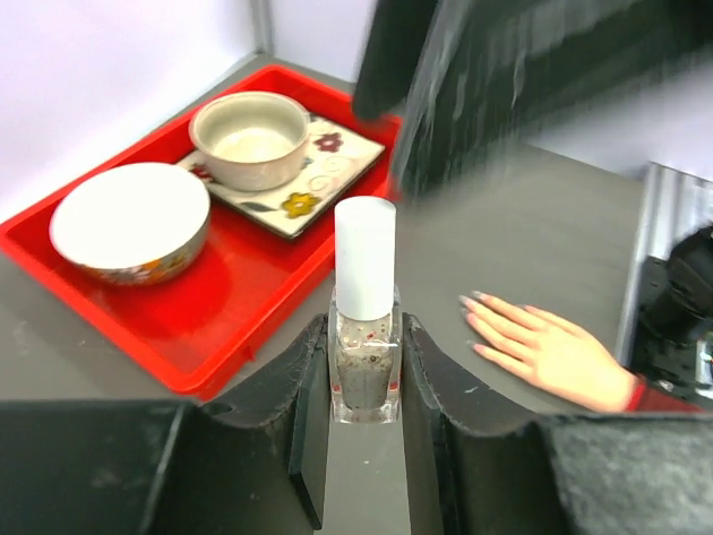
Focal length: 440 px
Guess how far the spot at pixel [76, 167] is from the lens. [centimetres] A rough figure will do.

64 cm

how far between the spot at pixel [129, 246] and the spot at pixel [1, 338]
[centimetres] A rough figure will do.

17 cm

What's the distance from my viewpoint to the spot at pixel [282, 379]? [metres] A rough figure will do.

0.09 m

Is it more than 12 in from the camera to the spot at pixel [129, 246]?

yes

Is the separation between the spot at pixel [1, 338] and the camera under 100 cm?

yes

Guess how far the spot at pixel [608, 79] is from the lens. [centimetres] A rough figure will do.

9 cm

